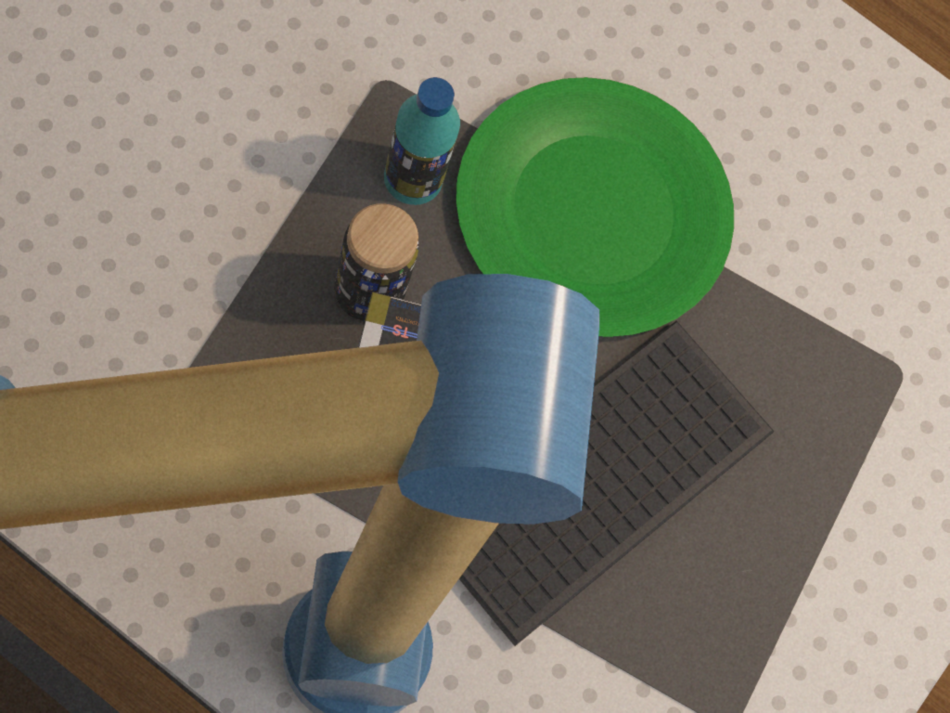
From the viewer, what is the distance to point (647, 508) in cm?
160.8

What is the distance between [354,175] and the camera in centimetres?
169.3

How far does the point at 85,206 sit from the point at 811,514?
0.685 metres

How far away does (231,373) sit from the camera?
92.9 centimetres

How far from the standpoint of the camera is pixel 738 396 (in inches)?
65.33

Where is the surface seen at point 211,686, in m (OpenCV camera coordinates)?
(-0.211, 0.265, 1.523)

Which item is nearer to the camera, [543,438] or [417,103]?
[543,438]

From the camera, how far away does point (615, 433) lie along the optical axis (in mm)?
1631

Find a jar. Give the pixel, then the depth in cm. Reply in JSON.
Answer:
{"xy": [376, 257], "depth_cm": 153.4}

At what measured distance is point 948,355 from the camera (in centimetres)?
172.2

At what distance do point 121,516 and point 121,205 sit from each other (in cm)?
28.0

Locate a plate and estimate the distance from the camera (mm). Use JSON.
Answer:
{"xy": [598, 200], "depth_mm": 1716}

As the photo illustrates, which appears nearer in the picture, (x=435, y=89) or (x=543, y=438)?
(x=543, y=438)

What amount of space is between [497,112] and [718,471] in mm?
381

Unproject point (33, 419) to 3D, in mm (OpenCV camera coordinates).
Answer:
(-215, 30, 922)

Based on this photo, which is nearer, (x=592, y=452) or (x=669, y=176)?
(x=592, y=452)

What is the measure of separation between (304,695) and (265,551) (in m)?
0.132

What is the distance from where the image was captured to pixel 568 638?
1578 millimetres

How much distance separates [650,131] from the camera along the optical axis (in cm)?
174.1
